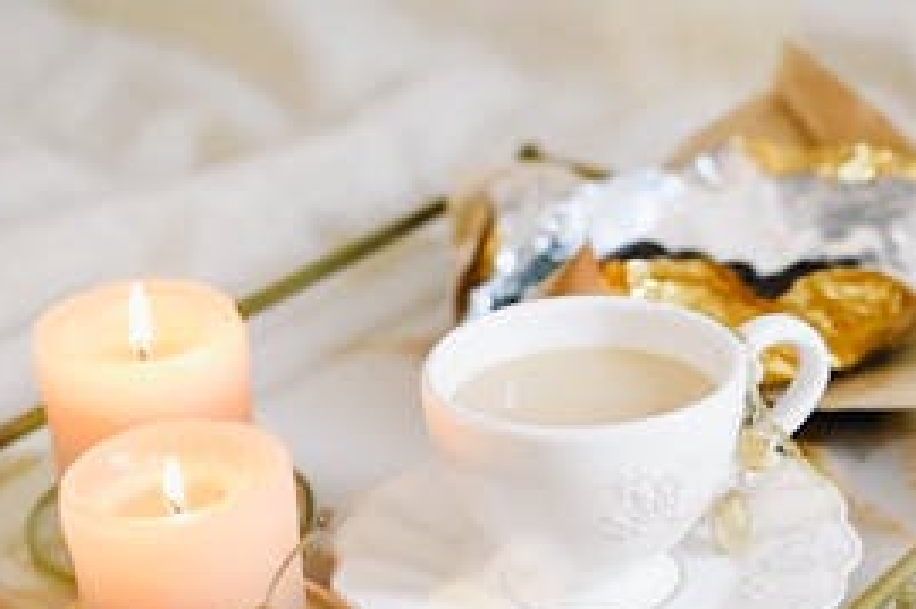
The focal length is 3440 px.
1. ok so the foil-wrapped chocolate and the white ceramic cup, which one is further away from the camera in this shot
Between the foil-wrapped chocolate and the white ceramic cup, the greater distance from the camera belongs to the foil-wrapped chocolate.
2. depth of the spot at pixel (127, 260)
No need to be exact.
The spot at pixel (127, 260) is at a depth of 121 cm.
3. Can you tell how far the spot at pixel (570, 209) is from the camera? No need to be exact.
The camera is separated from the spot at pixel (570, 209) by 113 cm.
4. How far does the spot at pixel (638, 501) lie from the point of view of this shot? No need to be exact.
By my estimate, the spot at pixel (638, 501) is 91 cm from the camera.
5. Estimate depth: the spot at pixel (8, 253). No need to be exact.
The scene depth at the spot at pixel (8, 253) is 118 cm.
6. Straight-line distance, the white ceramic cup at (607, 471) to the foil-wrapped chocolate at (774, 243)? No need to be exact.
The estimated distance from the foil-wrapped chocolate at (774, 243) to the white ceramic cup at (607, 471) is 23 cm.
